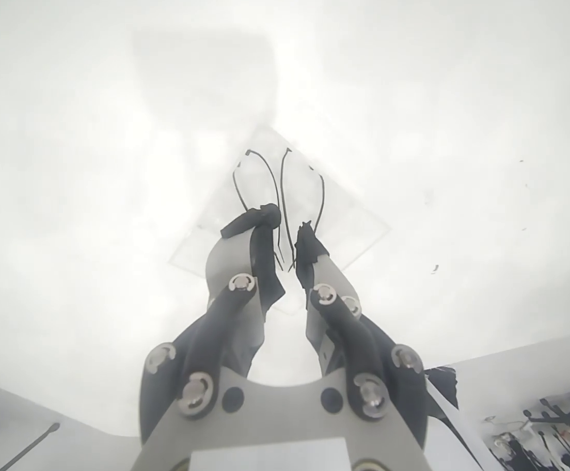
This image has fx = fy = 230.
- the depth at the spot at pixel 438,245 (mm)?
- approximately 204 mm
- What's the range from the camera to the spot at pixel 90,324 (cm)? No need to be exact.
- approximately 22 cm
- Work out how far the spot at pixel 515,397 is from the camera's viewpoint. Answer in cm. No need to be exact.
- approximately 236 cm
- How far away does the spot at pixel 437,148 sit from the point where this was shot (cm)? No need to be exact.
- approximately 16 cm
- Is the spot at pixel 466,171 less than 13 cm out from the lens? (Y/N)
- N
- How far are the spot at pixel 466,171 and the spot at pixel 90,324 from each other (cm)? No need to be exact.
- approximately 35 cm
